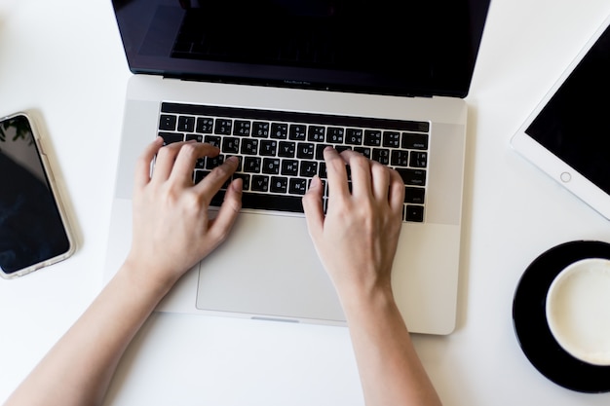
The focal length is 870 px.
The distance from the camera to the laptop trackpad is eighty-seven centimetres.
From the lens, the laptop keyboard is about eighty-eight centimetres away.
The point at (461, 216) appears at a camera distance of eighty-eight centimetres.
A straight line from the laptop trackpad at (267, 273) to the laptop keyboard at (296, 151) would be thirteen centimetres long.
The point at (206, 194) and the point at (455, 87) sit about twenty-seven centimetres from each other.
The point at (461, 216) and the point at (294, 276) sit about eighteen centimetres from each other.
Relative to the camera, the point at (206, 194) sits at a depth of eighty-six centimetres.
